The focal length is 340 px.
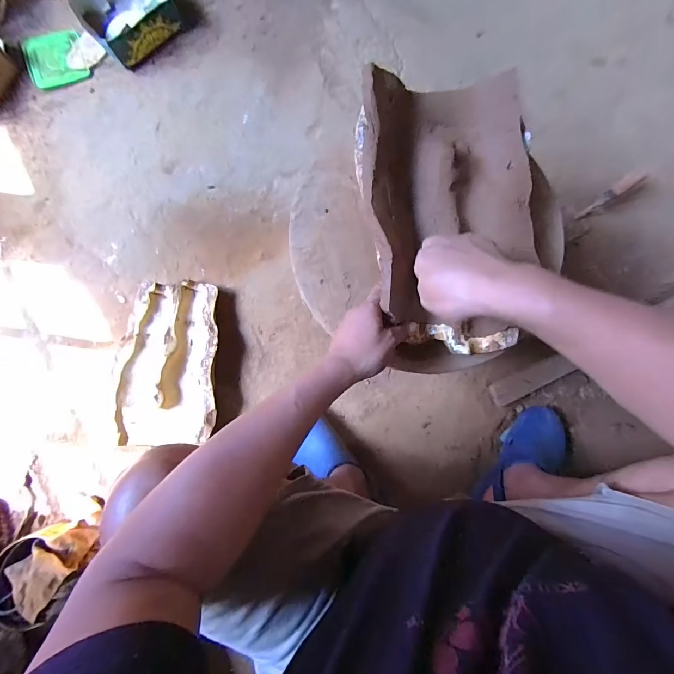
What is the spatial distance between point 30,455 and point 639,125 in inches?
64.25

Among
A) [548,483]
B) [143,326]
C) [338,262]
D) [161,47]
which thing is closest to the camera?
[338,262]

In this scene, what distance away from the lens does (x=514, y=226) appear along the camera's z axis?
0.457 m

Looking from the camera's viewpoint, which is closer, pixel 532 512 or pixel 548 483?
pixel 532 512

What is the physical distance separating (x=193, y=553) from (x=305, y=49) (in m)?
1.016

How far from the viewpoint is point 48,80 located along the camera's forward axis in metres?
0.787

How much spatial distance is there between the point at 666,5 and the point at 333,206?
105.8 centimetres

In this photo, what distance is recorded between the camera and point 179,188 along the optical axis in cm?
78.9

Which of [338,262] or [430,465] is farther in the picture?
[430,465]

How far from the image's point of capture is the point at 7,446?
28.82 inches

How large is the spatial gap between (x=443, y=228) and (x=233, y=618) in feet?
1.619

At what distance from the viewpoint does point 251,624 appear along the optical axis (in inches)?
13.11

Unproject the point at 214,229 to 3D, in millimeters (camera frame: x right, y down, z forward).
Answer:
(-277, -243, 776)

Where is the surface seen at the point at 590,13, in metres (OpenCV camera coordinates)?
(0.596, -0.760, 0.806)

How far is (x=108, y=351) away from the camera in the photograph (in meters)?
0.754

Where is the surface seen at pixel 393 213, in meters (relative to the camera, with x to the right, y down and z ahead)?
(0.073, -0.160, 0.442)

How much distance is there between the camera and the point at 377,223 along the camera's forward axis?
41.5 centimetres

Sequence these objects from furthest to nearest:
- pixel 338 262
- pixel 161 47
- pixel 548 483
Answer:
pixel 161 47
pixel 548 483
pixel 338 262

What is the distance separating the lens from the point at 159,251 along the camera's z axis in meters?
0.783

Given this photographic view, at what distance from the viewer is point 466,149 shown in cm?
47.6

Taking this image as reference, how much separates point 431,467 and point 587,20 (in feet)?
3.617

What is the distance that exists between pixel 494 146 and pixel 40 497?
1.066m

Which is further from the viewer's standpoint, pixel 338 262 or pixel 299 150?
pixel 299 150
